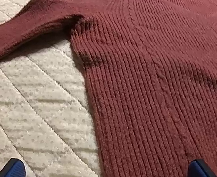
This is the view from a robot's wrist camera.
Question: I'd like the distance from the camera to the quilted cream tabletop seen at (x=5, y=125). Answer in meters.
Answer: Roughly 0.144 meters from the viewpoint.

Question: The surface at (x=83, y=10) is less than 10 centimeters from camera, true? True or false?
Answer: False.

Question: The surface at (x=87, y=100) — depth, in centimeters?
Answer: I'd estimate 16.3 centimeters.

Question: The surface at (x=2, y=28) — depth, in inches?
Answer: It's about 8.6 inches away.

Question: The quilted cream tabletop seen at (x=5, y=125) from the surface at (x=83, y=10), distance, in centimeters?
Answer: Estimated: 15.7 centimeters.

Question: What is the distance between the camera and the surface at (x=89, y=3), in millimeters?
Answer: The camera is 252 millimeters from the surface at (x=89, y=3).

